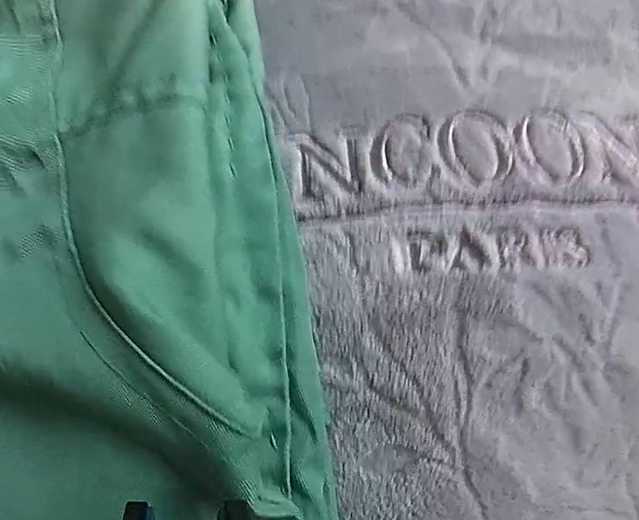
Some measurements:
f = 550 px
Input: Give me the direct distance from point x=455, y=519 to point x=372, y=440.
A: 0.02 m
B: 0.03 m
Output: B: 0.03 m
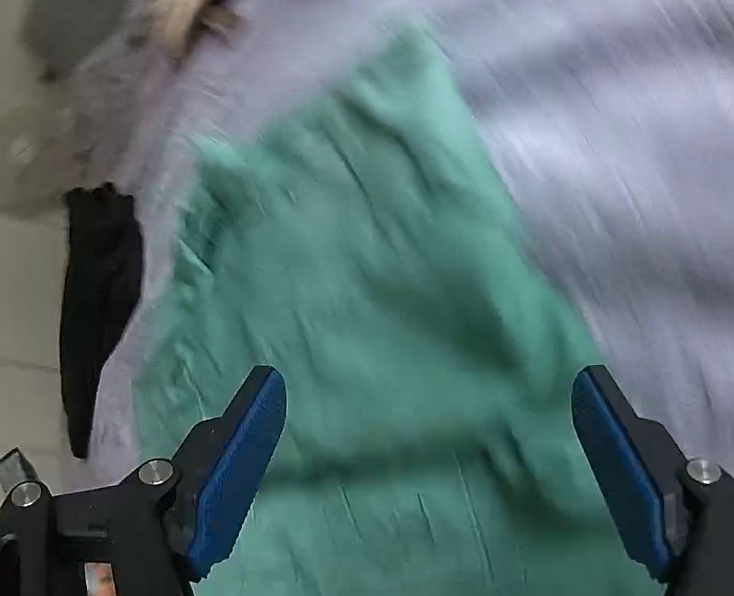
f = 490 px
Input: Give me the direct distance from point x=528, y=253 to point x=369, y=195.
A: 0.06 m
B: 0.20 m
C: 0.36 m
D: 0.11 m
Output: D: 0.11 m
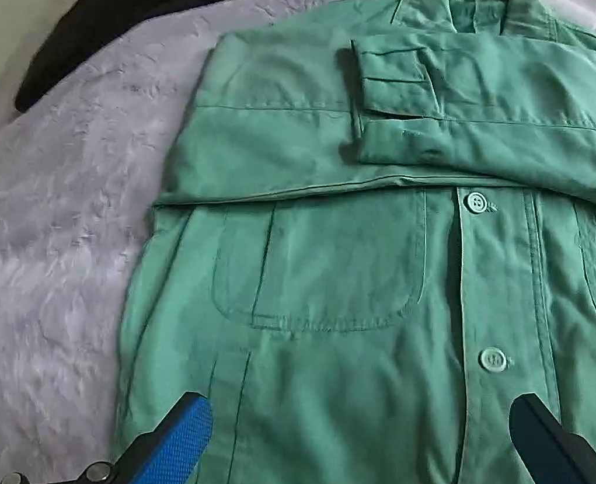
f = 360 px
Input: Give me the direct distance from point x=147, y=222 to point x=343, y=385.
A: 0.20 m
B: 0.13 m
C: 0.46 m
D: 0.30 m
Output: A: 0.20 m
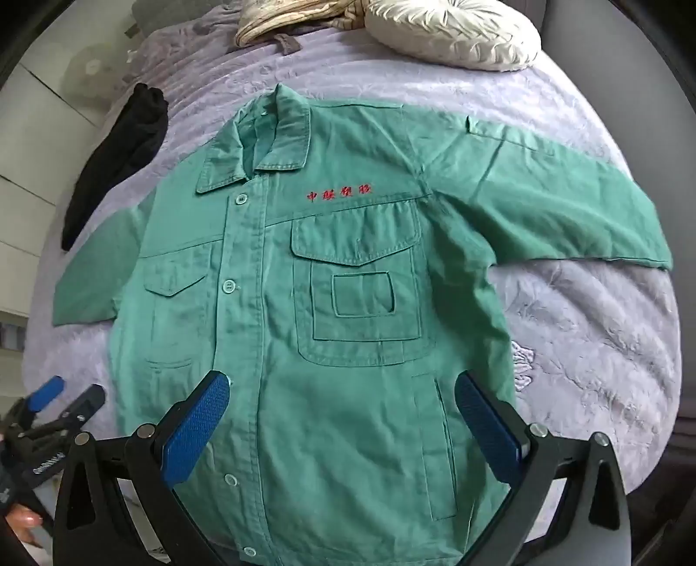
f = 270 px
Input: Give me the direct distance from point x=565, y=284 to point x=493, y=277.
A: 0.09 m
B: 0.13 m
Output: A: 0.09 m
